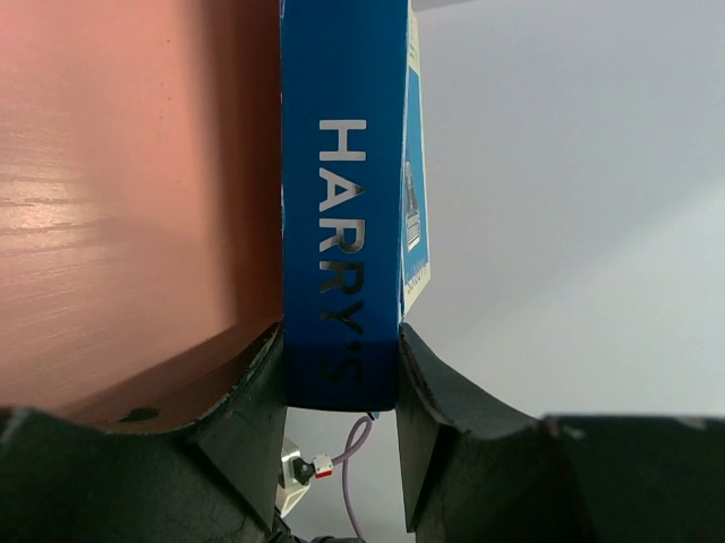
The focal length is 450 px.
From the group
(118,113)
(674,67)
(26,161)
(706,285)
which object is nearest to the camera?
(26,161)

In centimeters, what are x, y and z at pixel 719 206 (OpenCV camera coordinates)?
(51.8, -10.1, 63.4)

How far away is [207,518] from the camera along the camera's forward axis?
0.07 meters

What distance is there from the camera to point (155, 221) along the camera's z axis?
0.11 metres

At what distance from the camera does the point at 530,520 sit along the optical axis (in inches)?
1.53

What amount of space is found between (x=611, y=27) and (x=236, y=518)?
76.7 cm

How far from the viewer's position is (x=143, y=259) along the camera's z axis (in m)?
0.11

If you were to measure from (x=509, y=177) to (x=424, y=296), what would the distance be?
0.785 feet

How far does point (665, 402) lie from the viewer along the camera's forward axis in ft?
2.32

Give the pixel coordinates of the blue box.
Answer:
(341,204)

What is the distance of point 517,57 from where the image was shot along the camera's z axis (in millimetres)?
654

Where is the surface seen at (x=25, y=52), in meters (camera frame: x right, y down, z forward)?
(-0.062, -0.042, 0.082)

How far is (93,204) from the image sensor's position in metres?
0.10

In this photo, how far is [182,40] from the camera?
4.88 inches

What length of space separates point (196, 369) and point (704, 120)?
2.502 feet

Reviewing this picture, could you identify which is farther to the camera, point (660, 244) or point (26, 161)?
point (660, 244)

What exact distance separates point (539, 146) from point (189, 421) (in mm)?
710

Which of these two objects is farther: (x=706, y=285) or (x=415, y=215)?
(x=706, y=285)
